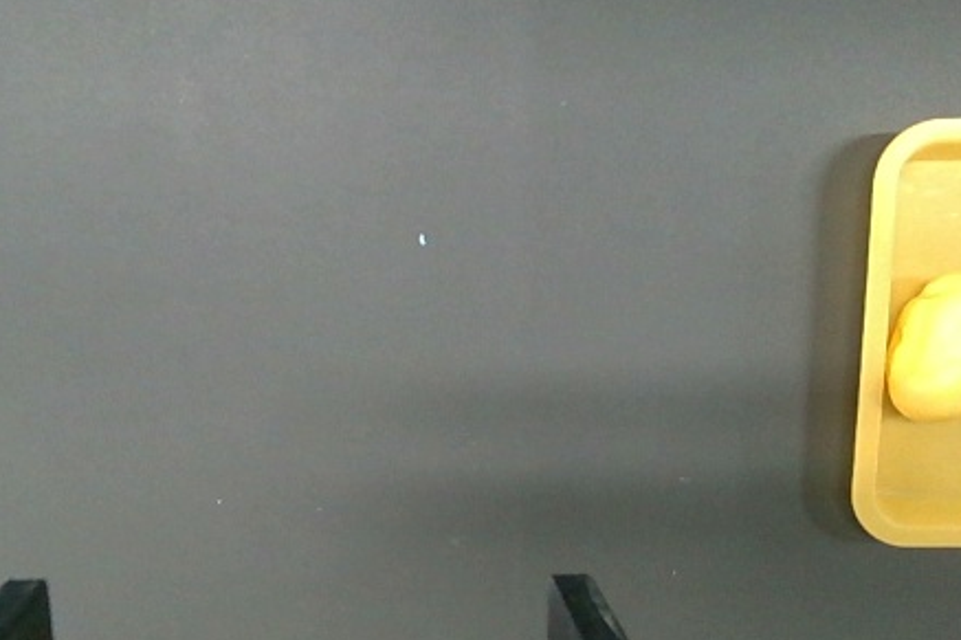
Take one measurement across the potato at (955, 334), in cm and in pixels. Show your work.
Real span ≈ 8.7 cm
Edges: (955, 273), (955, 418)
Span in the image = 418 - 273 = 145 px
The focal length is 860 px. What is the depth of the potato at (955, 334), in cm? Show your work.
Distance = focal length · real span / span in the image = 860 · 8.7 / 145 = 51.6 cm
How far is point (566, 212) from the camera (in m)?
0.537
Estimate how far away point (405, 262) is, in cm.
54.6
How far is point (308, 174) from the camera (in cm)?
54.0
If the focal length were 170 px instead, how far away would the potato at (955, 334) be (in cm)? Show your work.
Distance = focal length · real span / span in the image = 170 · 8.7 / 145 = 10.2 cm
